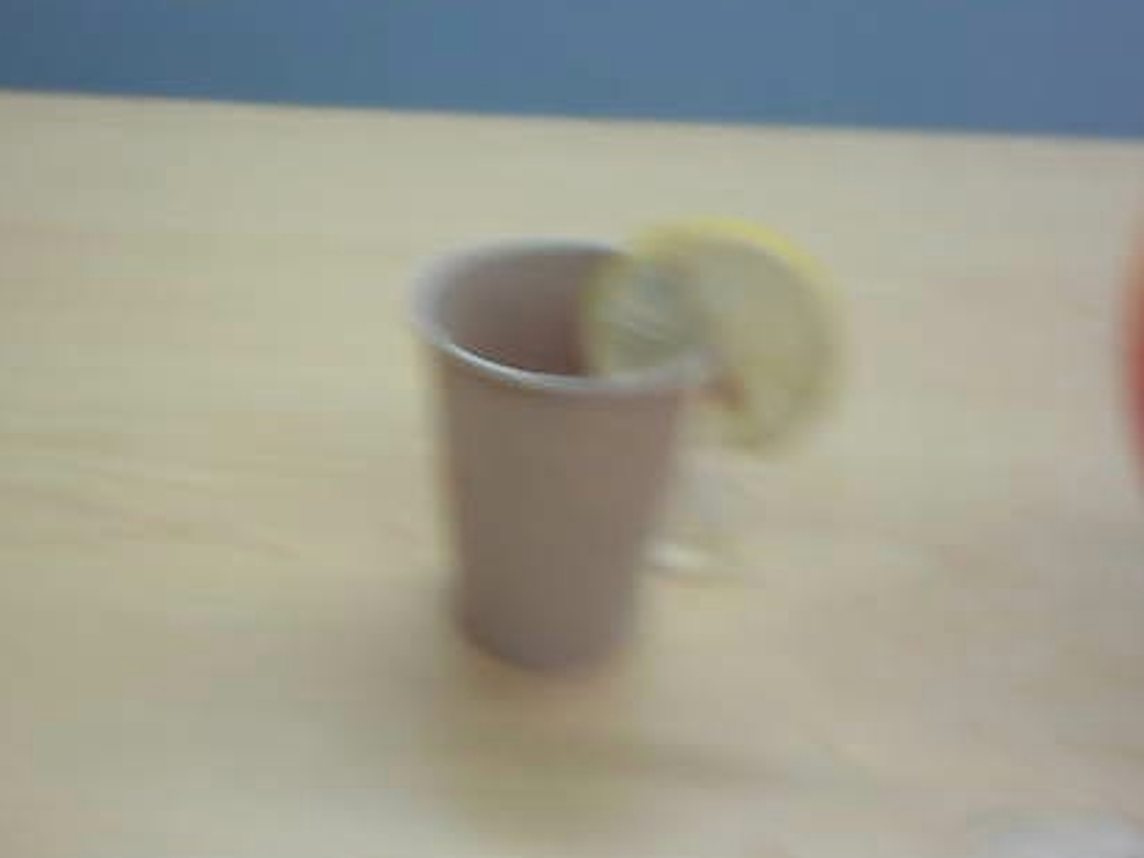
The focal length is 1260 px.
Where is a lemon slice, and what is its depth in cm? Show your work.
Pixel: (731, 295)
Opposite edges: (608, 262), (833, 381)
Size in the image = sqrt((833 - 608)^2 + (381 - 262)^2) = 255 px
True size ≈ 5.9 cm
Distance from the camera = focal length * true size / size in the image = 1260 * 5.9 / 255 = 29.2 cm
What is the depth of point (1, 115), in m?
0.69
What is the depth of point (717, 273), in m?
0.29
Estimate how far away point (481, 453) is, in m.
0.29
